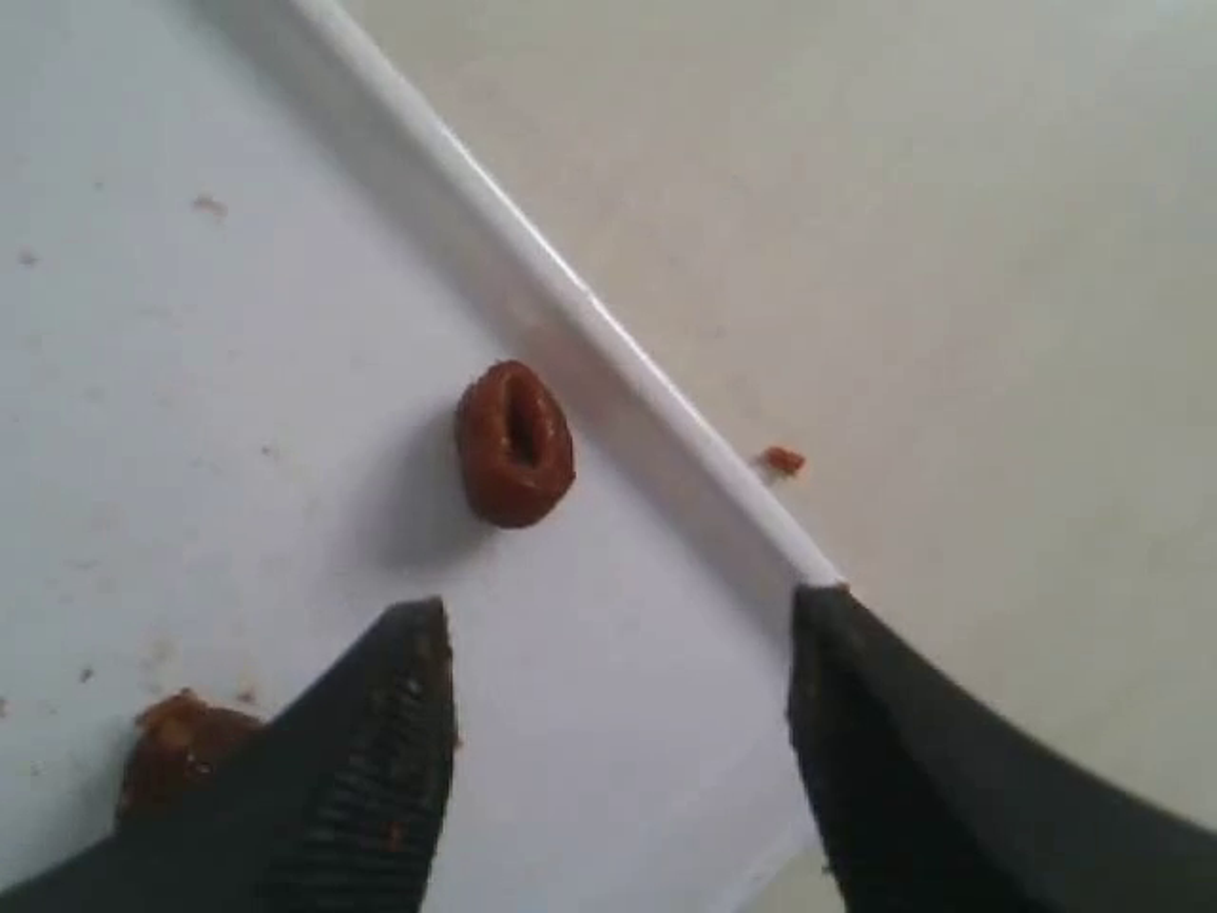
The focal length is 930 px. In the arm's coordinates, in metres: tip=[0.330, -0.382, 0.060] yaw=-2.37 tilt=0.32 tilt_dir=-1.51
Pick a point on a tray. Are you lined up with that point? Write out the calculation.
Tray: pixel (263, 274)
Spot straight below the gripper: (536, 527)
Offset right in the image ≈ -0.052 m
Offset up in the image ≈ 0.050 m
Image right, in the arm's axes = (cos(yaw), sin(yaw)) = (cos(-2.37), sin(-2.37)) = (-0.717, -0.697)
Image up, in the arm's axes = (-sin(yaw), cos(yaw)) = (0.697, -0.717)
Move = offset right · image right + offset up · image up = -0.052 · (-0.717, -0.697) + 0.050 · (0.697, -0.717) = (0.072, 0.000) m
Target = tip + move = (0.330, -0.382) + (0.072, 0.000) = (0.402, -0.382) m
Length of the move = √(0.072² + 0.000²) = 0.072 m
Lined up (within 0.02 m)? 0.072 ≥ 0.02, so no
